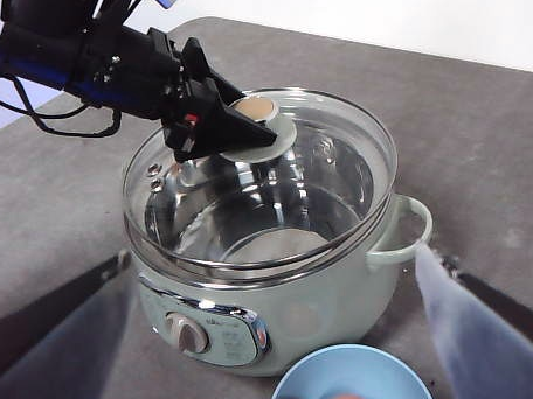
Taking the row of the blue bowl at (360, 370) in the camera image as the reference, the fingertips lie above it.
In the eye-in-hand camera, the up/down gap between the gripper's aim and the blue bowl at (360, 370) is 230 mm down.
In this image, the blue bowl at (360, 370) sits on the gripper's right.
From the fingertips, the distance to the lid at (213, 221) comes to 430 mm.
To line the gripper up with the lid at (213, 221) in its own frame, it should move 70 mm left and 185 mm down.
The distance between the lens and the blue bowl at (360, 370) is 416 mm.
